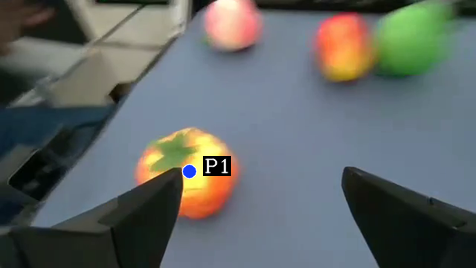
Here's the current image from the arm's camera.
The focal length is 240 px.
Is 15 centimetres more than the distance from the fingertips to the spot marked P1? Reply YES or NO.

YES

